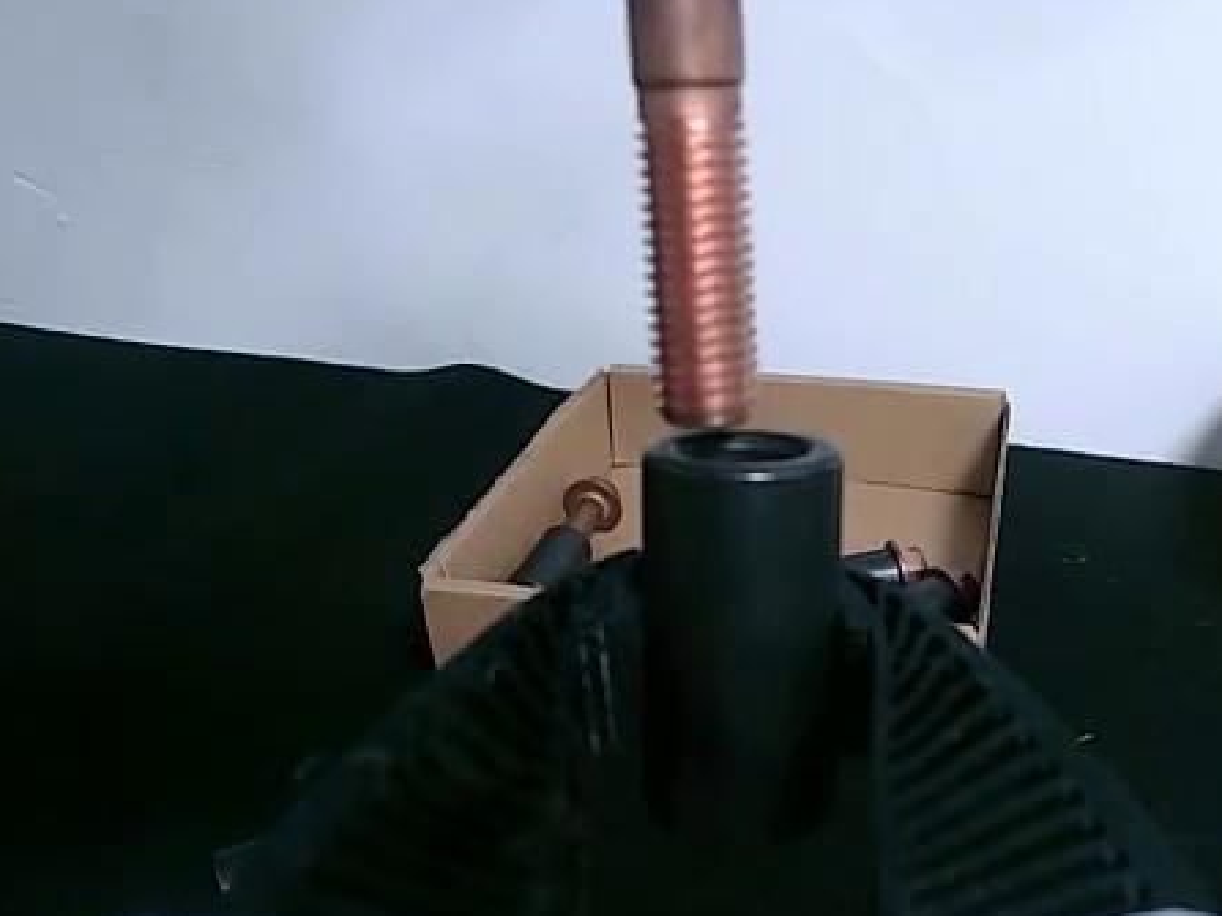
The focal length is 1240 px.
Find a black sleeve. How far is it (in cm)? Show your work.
Pixel: (742, 630)
Edges: (646, 637), (832, 637)
Apparent size = 832 - 646 = 186 px
Physical size ~ 1.7 cm
Depth = focal length * physical size / apparent size = 1240 * 1.7 / 186 = 11.3 cm
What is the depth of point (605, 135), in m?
0.490
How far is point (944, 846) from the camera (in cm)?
8.9
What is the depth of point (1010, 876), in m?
0.086
